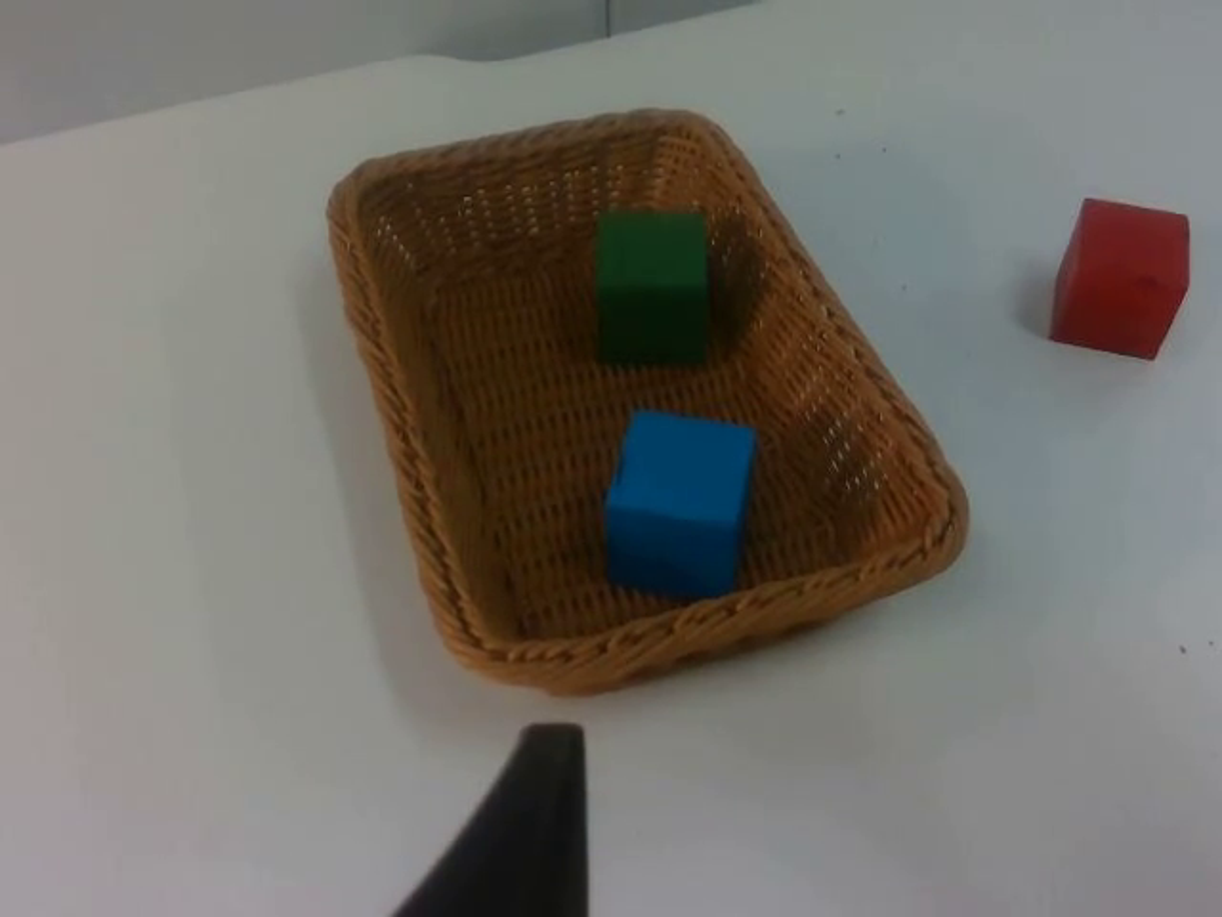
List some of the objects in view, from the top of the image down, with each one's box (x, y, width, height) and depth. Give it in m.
1. brown wicker basket: [328, 111, 640, 582]; 0.576 m
2. red cube: [1050, 199, 140, 160]; 0.527 m
3. green cube: [596, 212, 114, 153]; 0.506 m
4. blue cube: [605, 411, 151, 187]; 0.426 m

